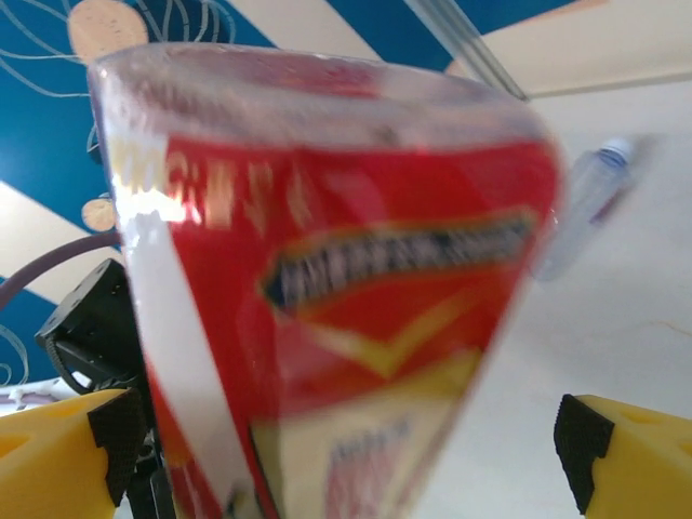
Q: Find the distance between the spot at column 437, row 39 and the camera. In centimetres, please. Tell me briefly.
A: From the viewpoint of this photo, the spot at column 437, row 39 is 74.5cm away.
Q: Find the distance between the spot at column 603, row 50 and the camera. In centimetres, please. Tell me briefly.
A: From the viewpoint of this photo, the spot at column 603, row 50 is 58.0cm away.
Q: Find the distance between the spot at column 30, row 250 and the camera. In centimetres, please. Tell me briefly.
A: From the viewpoint of this photo, the spot at column 30, row 250 is 63.0cm away.
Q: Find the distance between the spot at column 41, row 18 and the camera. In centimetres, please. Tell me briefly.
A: From the viewpoint of this photo, the spot at column 41, row 18 is 56.4cm away.
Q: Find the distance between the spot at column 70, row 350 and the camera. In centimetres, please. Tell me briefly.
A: From the viewpoint of this photo, the spot at column 70, row 350 is 23.3cm away.
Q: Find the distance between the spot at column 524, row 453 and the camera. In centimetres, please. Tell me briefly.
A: From the viewpoint of this photo, the spot at column 524, row 453 is 39.3cm away.
